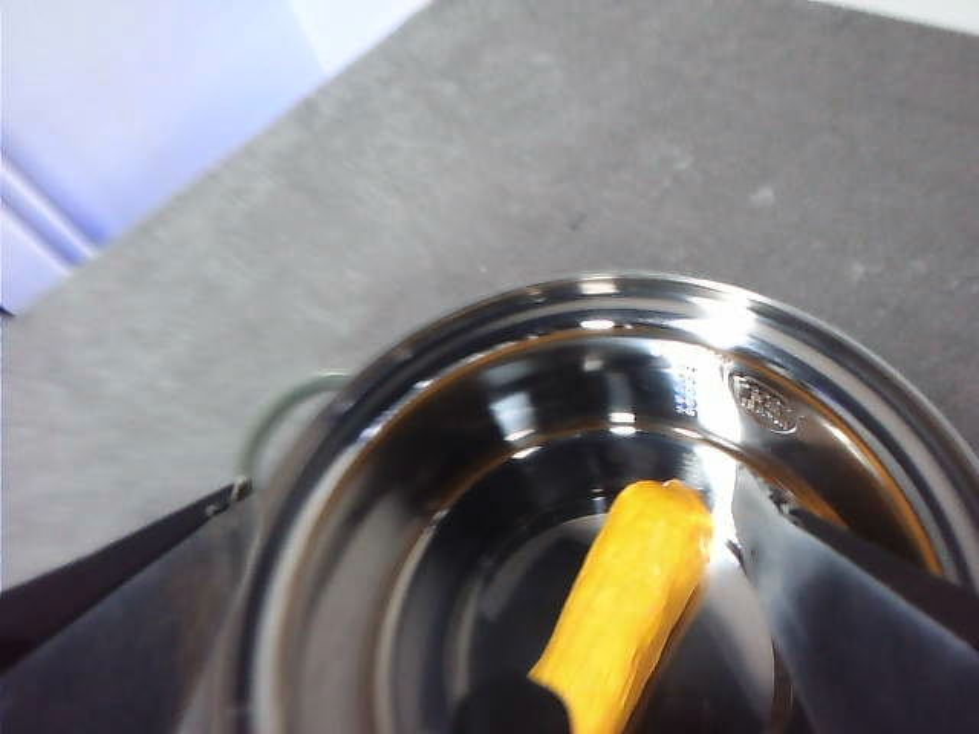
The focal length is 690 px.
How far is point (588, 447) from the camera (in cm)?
29.6
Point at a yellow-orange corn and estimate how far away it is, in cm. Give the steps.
Pixel: (637, 598)
Edge pixels: (573, 581), (673, 631)
Span in pixels = √((673 - 573)² + (631 - 581)²) = 112 px
Real span ≈ 3.9 cm
Distance from the camera = focal length · real span / span in pixels = 690 · 3.9 / 112 = 24.0 cm
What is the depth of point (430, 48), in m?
0.64
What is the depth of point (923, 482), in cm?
20.0
